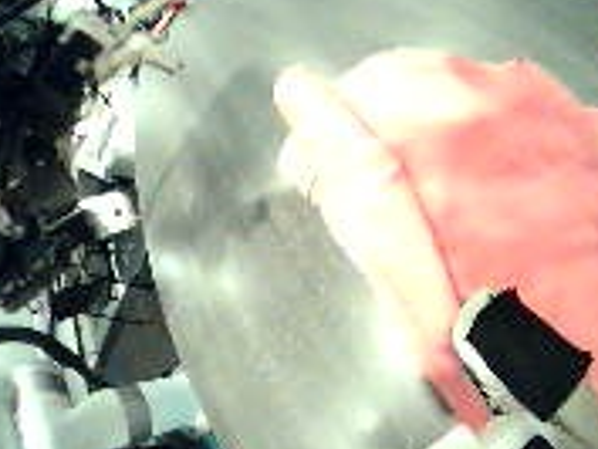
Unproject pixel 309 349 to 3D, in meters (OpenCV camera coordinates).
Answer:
(0.008, 0.113, 0.213)

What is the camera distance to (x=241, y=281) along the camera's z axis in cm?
27.4

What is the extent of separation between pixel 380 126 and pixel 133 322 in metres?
2.204

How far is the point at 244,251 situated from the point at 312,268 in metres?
0.089

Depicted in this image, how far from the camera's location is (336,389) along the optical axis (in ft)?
0.622

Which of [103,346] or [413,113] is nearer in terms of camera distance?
[413,113]

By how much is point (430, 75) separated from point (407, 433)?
0.824 ft

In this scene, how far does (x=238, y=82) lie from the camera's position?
365 mm

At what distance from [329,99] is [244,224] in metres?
0.179

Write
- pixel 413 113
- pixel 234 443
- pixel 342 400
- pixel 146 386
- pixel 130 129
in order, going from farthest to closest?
pixel 130 129 → pixel 146 386 → pixel 234 443 → pixel 342 400 → pixel 413 113

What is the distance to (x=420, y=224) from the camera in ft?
0.389

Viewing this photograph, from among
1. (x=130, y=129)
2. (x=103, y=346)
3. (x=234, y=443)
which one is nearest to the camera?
(x=234, y=443)

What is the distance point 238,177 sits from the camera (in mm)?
312

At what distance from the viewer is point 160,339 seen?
1.708m

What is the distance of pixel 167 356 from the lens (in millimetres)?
1625

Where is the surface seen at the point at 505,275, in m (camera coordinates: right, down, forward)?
(0.106, 0.023, 0.105)

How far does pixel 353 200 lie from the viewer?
14.3 centimetres

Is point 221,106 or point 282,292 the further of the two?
point 221,106

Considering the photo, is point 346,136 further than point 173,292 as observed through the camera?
No

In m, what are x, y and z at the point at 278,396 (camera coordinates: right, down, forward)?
(-0.023, 0.171, 0.219)

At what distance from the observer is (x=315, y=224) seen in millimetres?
237

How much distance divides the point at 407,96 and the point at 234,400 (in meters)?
0.329

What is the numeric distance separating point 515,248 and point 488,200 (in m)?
0.030
